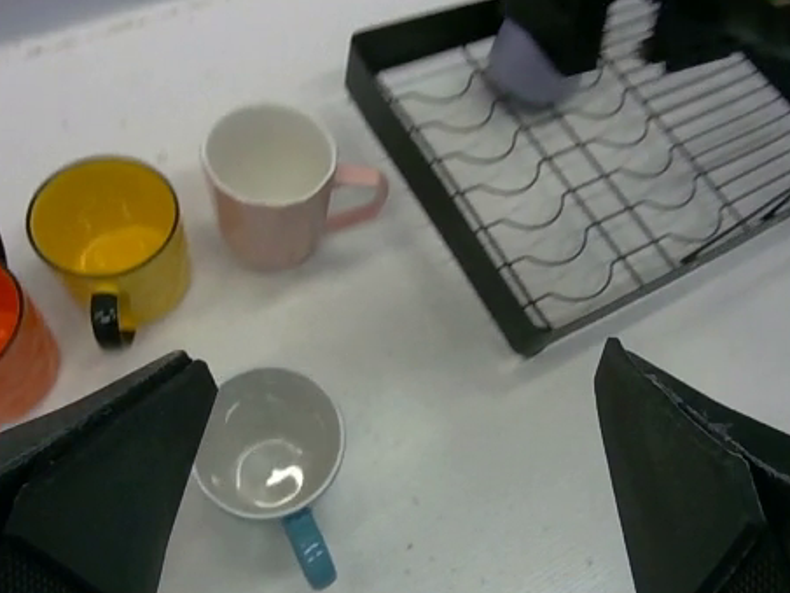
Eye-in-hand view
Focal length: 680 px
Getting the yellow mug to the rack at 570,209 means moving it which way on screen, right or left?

Right.

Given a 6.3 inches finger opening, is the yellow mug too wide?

No.

